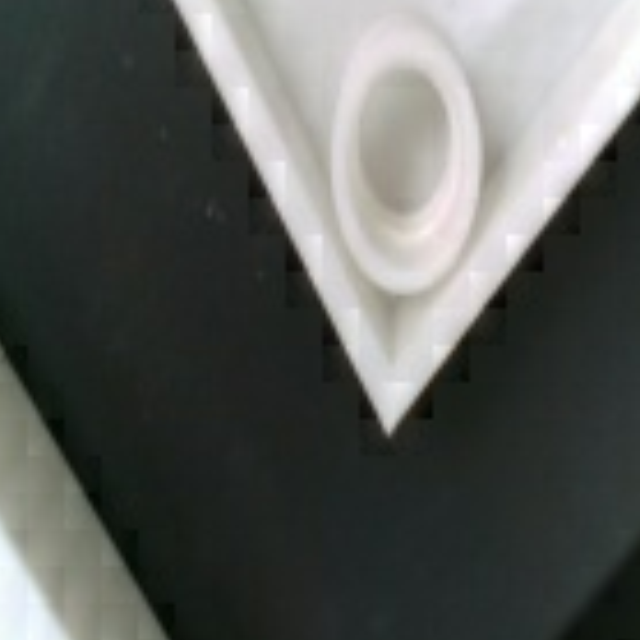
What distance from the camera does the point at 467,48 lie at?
0.173 metres

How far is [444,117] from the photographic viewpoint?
0.572 ft

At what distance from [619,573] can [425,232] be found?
8.4cm

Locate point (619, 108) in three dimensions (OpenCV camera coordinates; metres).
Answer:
(0.061, -0.025, 0.144)

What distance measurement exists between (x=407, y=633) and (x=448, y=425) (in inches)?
1.43

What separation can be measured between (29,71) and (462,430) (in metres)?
0.117

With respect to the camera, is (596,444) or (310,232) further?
(596,444)

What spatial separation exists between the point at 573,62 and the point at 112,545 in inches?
5.45

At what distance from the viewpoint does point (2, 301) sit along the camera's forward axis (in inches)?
7.56

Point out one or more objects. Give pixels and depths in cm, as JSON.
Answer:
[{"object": "round socket", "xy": [402, 154], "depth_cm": 17.6}]

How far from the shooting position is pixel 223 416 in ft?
0.637

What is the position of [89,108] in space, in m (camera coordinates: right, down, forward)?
(-0.055, -0.028, 0.183)

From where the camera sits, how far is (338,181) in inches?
6.11

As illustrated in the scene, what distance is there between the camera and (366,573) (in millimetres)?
199

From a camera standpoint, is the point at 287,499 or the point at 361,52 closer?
the point at 361,52

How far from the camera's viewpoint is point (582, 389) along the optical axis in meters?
0.186

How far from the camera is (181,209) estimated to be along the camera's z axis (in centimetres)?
18.6

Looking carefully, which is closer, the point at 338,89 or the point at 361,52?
the point at 361,52
